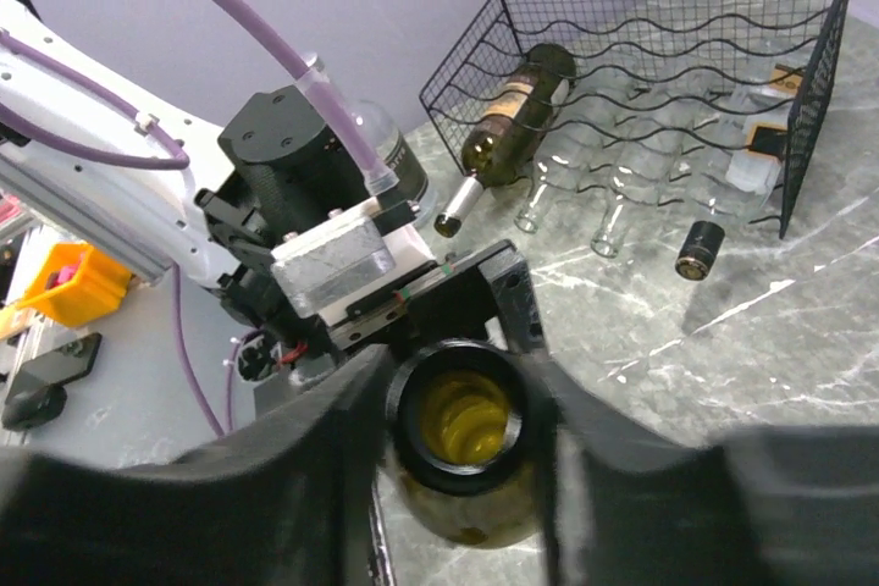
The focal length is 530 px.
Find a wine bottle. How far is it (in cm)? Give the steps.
Position in the image: (463, 405)
Edges: (461, 543), (466, 340)
Apparent span = sqrt((466 - 461)**2 + (543 - 340)**2) = 203 px
Real span ~ 4.8 cm
Distance from the camera = focal length * real span / apparent span = 530 * 4.8 / 203 = 12.5 cm
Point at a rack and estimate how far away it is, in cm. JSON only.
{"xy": [625, 36], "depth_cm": 75.0}
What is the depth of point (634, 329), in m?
0.501
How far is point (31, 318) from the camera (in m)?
0.909
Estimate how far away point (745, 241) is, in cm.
50.9
